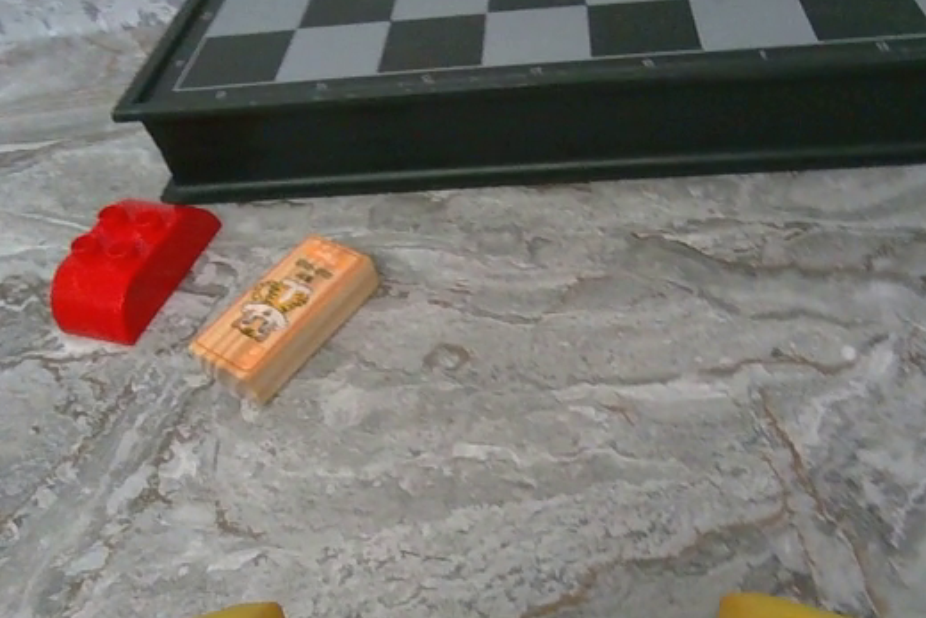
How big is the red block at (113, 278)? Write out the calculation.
Real size ≈ 5.8 cm
Edges: (73, 333), (169, 205)
Size in the image = √((169 - 73)² + (333 - 205)²) = 160 px
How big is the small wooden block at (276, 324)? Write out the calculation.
Real size ≈ 6.2 cm
Edges: (221, 380), (352, 249)
Size in the image = √((352 - 221)² + (380 - 249)²) = 185 px
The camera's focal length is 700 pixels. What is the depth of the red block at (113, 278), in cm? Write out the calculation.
Depth = focal length × real size / size in the image = 700 × 5.8 / 160 = 25.4 cm
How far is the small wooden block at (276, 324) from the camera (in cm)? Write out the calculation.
Depth = focal length × real size / size in the image = 700 × 6.2 / 185 = 23.5 cm
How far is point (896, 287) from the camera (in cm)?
22.4
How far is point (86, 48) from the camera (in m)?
0.385
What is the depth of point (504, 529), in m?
0.188
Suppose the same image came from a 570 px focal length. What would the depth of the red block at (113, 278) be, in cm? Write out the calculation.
Depth = focal length × real size / size in the image = 570 × 5.8 / 160 = 20.7 cm
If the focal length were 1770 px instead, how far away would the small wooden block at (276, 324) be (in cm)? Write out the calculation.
Depth = focal length × real size / size in the image = 1770 × 6.2 / 185 = 59.3 cm
